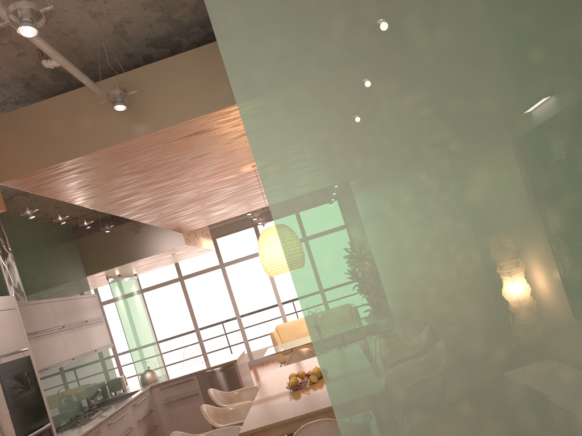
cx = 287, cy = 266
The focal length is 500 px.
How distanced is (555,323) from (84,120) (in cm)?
275

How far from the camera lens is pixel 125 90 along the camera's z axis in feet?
9.33

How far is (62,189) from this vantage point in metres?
3.57

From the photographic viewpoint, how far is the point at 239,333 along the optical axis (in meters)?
11.7

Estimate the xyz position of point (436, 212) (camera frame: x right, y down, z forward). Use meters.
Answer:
(0.56, -0.21, 1.89)

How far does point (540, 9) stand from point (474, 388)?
143 centimetres

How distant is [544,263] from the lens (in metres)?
1.86

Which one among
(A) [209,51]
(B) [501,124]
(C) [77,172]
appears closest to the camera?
(B) [501,124]

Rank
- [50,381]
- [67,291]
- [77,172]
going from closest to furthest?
[77,172] < [50,381] < [67,291]

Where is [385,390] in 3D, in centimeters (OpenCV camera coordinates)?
(37, 47, 189)

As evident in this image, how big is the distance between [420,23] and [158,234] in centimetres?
597

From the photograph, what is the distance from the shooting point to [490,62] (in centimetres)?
188

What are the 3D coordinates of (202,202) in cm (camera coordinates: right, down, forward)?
(-94, -71, 554)

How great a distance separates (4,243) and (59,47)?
290 centimetres

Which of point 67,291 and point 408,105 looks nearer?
point 408,105

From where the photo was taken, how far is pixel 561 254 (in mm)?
1859

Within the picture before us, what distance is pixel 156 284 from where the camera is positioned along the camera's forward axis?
38.8 feet

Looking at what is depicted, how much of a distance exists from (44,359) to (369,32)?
4.56 m

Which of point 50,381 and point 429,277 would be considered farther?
point 50,381

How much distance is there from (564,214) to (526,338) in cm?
48

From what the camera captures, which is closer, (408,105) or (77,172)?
(408,105)

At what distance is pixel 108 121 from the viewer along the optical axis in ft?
9.95

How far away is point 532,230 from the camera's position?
6.12 ft
